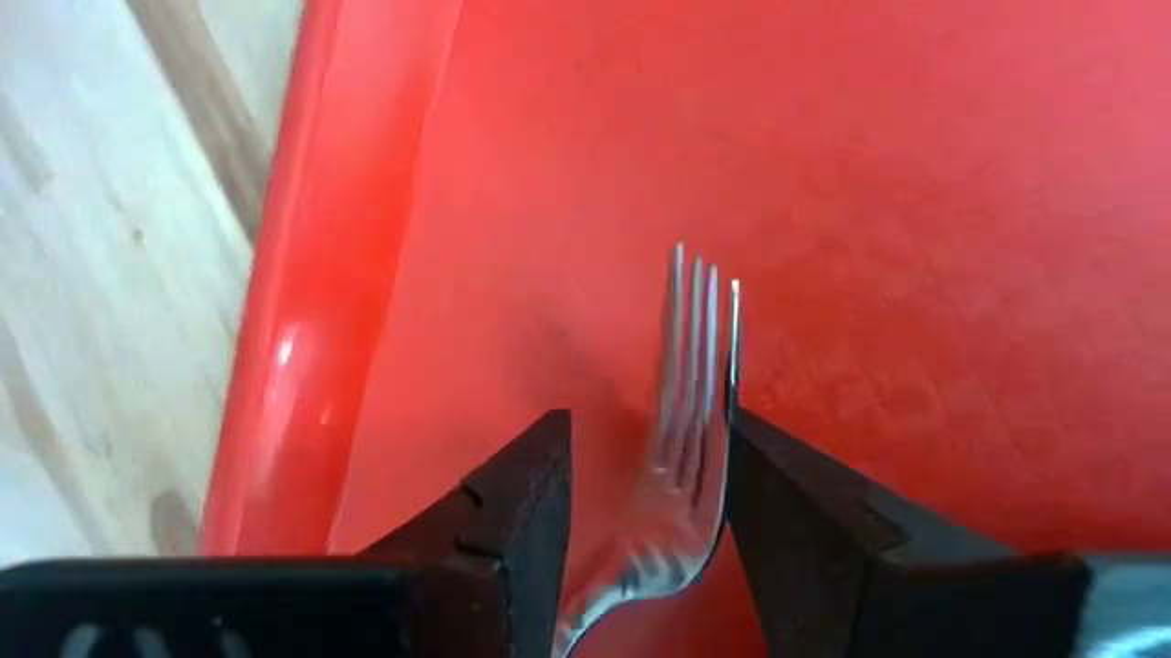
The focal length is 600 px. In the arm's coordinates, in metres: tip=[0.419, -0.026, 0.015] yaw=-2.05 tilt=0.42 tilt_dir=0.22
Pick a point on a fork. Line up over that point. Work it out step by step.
Fork: pixel (681, 430)
Spot straight below the gripper: (664, 418)
Error right in the picture: about 0.003 m
Error up in the picture: about -0.002 m
Picture right, in the arm's axes = (cos(yaw), sin(yaw)) = (cos(-2.05), sin(-2.05)) = (-0.461, -0.887)
Picture up, in the arm's axes = (-sin(yaw), cos(yaw)) = (0.887, -0.461)
Move = error right * picture right + error up * picture up = 0.003 * (-0.461, -0.887) + (-0.002) * (0.887, -0.461) = (-0.003, -0.002) m
Goal = tip + move = (0.419, -0.026) + (-0.003, -0.002) = (0.416, -0.028) m
Distance to move = sqrt((-0.003)^2 + (-0.002)^2) = 0.004 m
Lined up before moving (within 0.02 m)? 0.004 < 0.02, so yes
